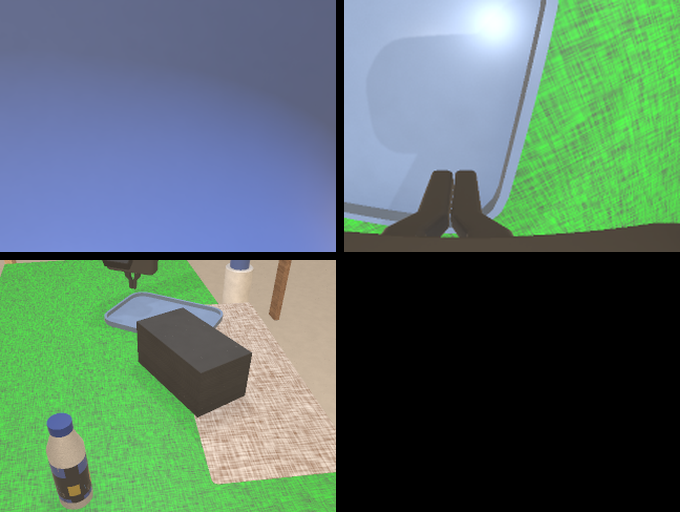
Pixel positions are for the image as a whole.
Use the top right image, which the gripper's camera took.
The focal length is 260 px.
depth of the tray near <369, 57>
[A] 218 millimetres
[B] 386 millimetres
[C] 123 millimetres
[C] 123 millimetres
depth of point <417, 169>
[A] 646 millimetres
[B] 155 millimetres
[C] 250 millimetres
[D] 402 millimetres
[B] 155 millimetres
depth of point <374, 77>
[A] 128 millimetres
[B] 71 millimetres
[A] 128 millimetres
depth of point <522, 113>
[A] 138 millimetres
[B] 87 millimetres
[A] 138 millimetres
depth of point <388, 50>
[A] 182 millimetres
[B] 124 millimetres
[B] 124 millimetres
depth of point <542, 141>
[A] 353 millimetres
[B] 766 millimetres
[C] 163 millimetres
[C] 163 millimetres
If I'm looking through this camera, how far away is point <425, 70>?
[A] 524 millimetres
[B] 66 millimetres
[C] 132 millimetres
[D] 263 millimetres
[C] 132 millimetres
